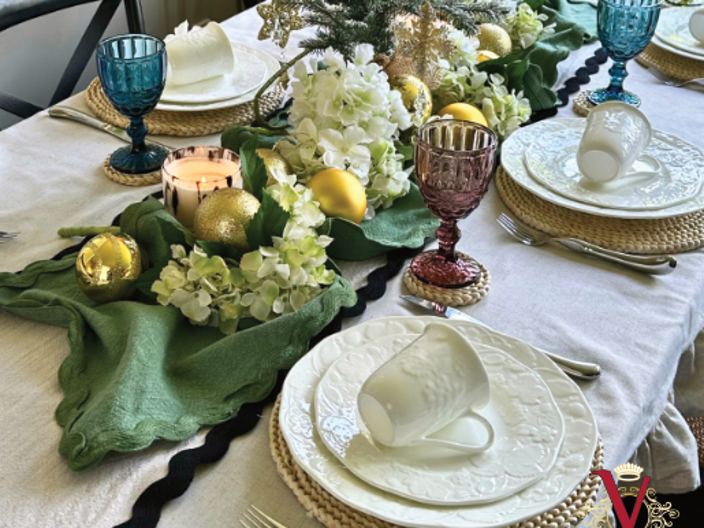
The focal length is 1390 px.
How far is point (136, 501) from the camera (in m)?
1.242
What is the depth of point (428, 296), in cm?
152.6
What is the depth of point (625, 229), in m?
1.654
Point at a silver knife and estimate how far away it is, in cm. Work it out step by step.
Position in the image: (557, 359)
Endpoints: (402, 294), (598, 376)
Apparent span = √((598 − 402)² + (376 − 294)²) = 212 px
Physical span ≈ 21.5 cm
Distance = focal length × physical span ÷ apparent span = 1390 × 21.5 ÷ 212 = 141.0 cm
